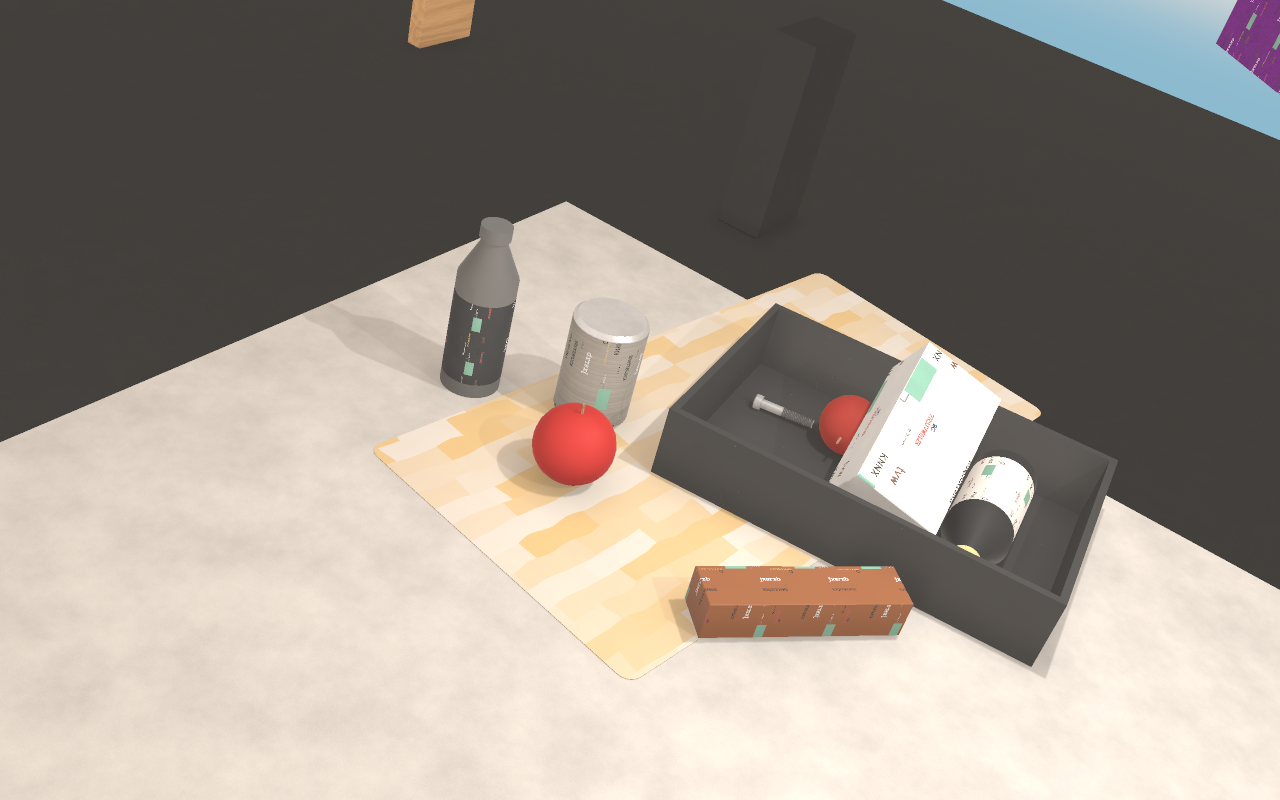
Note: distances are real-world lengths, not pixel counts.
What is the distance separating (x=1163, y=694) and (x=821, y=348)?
47.4cm

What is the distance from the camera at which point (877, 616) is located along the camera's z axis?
1.08 metres

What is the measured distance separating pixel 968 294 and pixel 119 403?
2.56 meters

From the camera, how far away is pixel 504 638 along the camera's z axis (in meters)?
1.00

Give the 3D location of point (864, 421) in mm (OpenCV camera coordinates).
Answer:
(213, 20, 1221)

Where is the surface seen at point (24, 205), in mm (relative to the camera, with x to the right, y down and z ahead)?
(-1278, -404, 2666)

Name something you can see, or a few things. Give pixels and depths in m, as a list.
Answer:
- bolt (780,411): 1.318 m
- box (918,438): 1.164 m

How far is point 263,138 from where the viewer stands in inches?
123.49

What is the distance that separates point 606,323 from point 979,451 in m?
0.42

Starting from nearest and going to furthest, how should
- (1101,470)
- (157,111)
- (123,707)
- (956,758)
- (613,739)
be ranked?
(123,707) → (613,739) → (956,758) → (1101,470) → (157,111)

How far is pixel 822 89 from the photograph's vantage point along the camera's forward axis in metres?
3.15

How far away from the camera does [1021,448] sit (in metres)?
1.30

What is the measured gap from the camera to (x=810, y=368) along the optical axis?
1.38 m

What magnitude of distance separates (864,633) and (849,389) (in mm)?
348

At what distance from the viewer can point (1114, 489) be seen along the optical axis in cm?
272.4

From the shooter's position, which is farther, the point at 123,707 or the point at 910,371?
the point at 910,371

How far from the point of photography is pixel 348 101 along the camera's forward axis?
3.41m
